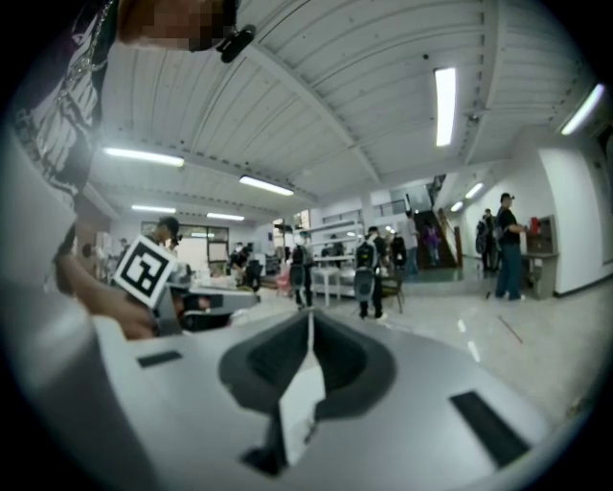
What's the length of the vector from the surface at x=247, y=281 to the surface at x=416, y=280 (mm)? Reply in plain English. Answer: Between the surface at x=247, y=281 and the surface at x=416, y=280, the distance is 4042 millimetres.
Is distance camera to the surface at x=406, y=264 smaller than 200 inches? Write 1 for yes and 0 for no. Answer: 1
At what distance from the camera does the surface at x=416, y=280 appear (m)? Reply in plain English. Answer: The z-distance from the camera to the surface at x=416, y=280 is 2.88 metres.
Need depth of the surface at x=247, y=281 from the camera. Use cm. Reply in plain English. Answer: The depth of the surface at x=247, y=281 is 322 centimetres.
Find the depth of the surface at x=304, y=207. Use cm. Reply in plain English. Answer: The distance between the lens and the surface at x=304, y=207 is 466 centimetres.
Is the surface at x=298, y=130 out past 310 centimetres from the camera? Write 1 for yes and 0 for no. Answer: 0
